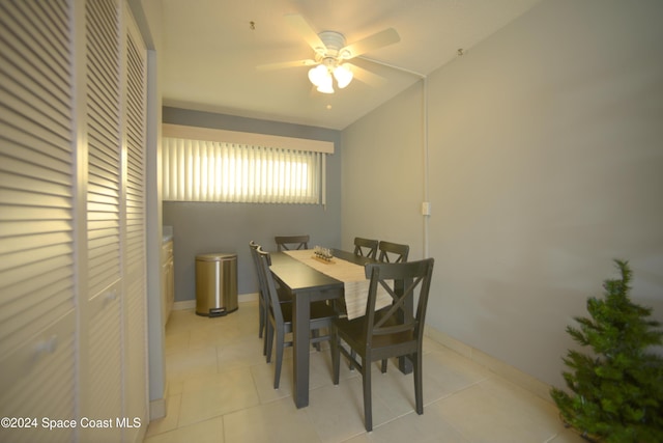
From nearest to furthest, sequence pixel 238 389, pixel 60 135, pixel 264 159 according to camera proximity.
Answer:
pixel 60 135 → pixel 238 389 → pixel 264 159

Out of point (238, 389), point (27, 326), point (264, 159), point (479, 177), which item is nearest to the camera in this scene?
point (27, 326)

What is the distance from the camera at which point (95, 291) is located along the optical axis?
2.69 feet

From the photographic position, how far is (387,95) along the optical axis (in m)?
3.00

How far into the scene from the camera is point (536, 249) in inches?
68.0

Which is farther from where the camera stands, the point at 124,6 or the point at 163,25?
the point at 163,25

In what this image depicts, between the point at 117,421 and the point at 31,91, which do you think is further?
the point at 117,421

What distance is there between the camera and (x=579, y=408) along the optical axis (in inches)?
47.1

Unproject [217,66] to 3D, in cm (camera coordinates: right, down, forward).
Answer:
(-108, -146, 240)

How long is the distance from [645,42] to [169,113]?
13.7ft

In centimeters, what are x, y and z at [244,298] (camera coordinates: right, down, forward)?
(-123, 109, 360)

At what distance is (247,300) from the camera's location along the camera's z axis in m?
3.60

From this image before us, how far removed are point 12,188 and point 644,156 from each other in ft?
7.82

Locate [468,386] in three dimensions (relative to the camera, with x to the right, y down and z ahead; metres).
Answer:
(0.98, 1.18, 1.81)

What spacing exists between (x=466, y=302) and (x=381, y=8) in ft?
7.69

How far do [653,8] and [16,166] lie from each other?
2554 mm

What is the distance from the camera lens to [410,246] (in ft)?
9.08

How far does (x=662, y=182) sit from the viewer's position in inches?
49.3

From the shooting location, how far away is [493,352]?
198 centimetres

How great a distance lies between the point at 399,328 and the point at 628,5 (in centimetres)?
213

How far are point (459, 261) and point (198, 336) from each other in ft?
8.60

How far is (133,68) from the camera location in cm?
121

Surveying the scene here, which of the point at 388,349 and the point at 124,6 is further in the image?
the point at 388,349
